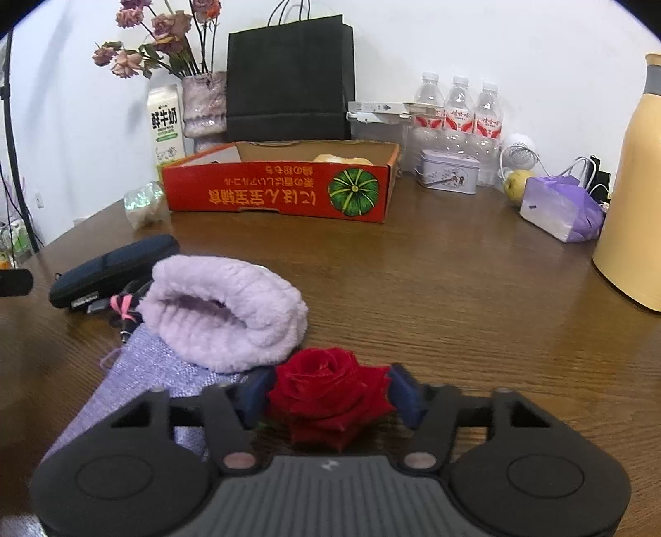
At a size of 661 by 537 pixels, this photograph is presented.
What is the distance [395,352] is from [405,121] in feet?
1.463

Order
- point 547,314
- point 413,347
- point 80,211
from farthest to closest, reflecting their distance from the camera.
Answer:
1. point 80,211
2. point 547,314
3. point 413,347

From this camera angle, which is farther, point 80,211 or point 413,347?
point 80,211

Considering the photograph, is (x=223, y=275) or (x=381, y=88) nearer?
(x=223, y=275)

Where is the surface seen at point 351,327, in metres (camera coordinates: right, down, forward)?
(0.014, 0.020, 0.206)

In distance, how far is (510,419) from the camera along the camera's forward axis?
66 millimetres

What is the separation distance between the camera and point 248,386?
0.338ft

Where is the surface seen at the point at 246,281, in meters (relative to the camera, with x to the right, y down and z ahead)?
(-0.041, -0.008, 0.144)

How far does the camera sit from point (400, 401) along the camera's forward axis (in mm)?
102

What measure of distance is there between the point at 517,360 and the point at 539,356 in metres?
0.022

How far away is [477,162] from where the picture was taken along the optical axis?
0.455m

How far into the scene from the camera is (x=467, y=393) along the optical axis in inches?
6.25

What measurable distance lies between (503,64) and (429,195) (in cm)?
37.1

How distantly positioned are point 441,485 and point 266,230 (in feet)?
1.062

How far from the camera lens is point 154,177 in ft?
2.543

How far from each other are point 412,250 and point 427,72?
43.5 cm

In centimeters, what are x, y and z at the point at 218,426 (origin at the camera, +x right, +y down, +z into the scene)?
(-2.8, 3.2, 6.8)

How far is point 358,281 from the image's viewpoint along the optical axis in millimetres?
251

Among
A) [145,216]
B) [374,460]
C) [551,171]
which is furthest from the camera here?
[551,171]

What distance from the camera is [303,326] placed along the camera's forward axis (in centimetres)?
18.1

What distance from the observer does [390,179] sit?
12.63 inches

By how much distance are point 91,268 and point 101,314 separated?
4.3cm

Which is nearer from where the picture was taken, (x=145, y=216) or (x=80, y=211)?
(x=145, y=216)
